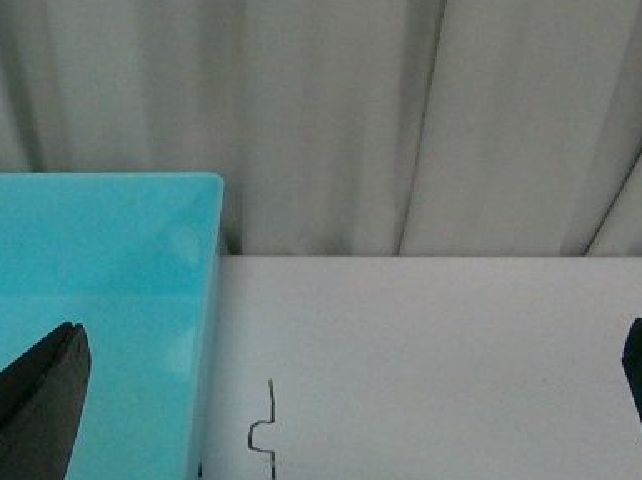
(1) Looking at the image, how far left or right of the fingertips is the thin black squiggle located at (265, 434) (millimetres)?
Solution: 21 mm left to line up with the thin black squiggle located at (265, 434).
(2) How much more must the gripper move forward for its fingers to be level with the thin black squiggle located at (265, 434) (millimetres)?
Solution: 191 mm along the approach axis.
